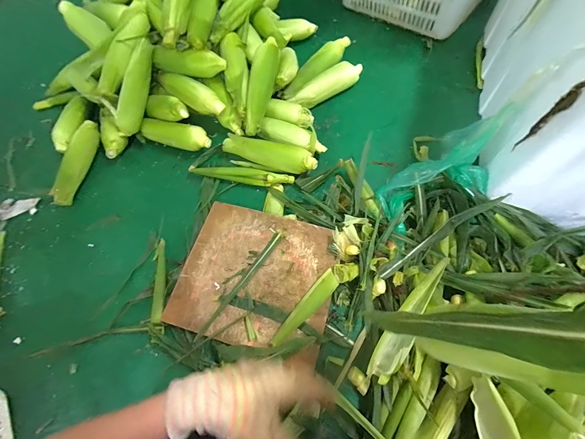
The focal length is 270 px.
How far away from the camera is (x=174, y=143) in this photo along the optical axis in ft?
2.160

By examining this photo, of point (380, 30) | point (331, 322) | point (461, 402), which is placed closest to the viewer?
point (461, 402)

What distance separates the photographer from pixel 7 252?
0.612 meters

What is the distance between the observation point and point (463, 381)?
37.5 cm

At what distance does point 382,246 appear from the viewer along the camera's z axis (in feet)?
1.625

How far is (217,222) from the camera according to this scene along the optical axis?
22.43 inches

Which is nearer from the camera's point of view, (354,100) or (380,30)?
(354,100)

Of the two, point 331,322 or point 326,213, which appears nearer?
point 331,322

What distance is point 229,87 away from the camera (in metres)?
0.642

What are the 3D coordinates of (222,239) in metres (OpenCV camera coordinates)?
(-0.145, 0.043, 0.554)

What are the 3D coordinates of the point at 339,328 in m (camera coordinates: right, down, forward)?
(0.088, 0.202, 0.494)

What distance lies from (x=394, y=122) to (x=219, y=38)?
482 millimetres

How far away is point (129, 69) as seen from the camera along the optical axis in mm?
623

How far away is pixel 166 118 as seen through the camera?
25.83 inches

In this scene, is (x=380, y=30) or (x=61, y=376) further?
(x=380, y=30)

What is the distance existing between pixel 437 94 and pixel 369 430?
0.737 metres

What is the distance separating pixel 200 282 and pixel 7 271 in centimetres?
45.8

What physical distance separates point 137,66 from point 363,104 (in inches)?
21.72

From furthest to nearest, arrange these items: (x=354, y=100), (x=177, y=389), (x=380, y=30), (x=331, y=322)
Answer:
(x=380, y=30) → (x=354, y=100) → (x=331, y=322) → (x=177, y=389)

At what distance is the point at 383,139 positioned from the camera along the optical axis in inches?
25.54

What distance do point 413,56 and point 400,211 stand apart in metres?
0.502

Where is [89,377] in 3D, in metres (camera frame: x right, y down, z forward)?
(-0.383, 0.298, 0.501)

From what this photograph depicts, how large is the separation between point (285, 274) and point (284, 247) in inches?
2.09
